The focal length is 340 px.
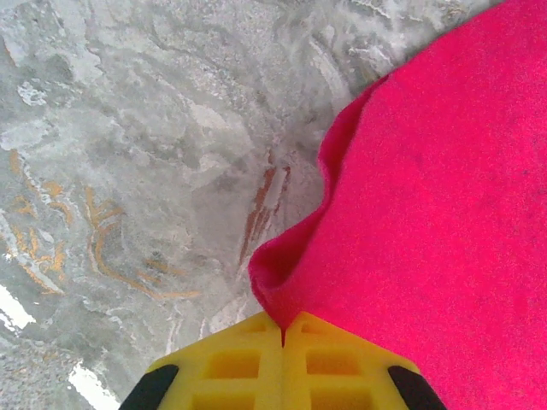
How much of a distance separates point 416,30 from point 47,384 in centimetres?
24.2

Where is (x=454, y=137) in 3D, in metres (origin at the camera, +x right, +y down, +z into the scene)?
(0.101, -0.039, 0.191)

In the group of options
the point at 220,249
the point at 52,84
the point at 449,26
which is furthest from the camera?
the point at 449,26

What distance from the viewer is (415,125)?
0.597ft

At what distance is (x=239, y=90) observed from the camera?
0.490ft

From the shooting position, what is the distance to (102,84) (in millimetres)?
130

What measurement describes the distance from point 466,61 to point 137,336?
22.2 centimetres

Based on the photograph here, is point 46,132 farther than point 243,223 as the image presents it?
No

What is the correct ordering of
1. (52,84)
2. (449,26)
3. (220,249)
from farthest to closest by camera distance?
(449,26), (220,249), (52,84)

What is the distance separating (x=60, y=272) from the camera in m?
0.133

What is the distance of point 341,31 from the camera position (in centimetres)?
16.3

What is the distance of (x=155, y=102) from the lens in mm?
138

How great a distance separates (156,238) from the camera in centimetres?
14.5

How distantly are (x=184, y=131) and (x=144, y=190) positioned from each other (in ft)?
0.099

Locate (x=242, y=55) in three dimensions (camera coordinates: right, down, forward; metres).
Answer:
(-0.016, -0.066, 0.148)

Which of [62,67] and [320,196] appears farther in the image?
[320,196]

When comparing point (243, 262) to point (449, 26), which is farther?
point (449, 26)

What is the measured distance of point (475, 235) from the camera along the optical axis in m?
0.203

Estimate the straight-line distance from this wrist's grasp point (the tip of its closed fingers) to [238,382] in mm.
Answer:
35

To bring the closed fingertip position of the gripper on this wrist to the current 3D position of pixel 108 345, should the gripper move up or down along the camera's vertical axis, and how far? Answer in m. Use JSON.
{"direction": "down", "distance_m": 0.025}

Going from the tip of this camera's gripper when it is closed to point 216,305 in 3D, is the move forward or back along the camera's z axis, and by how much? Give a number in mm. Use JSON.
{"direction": "forward", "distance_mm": 65}

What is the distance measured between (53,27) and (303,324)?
0.447 ft

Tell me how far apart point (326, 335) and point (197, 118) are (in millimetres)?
106

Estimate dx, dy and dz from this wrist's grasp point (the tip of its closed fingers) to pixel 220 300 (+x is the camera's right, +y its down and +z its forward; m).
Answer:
(-0.028, 0.010, 0.065)

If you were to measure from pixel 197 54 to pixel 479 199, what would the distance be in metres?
0.178

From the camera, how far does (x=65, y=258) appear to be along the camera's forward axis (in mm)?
133

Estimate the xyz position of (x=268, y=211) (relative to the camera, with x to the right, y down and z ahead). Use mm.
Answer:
(-4, 3, 161)
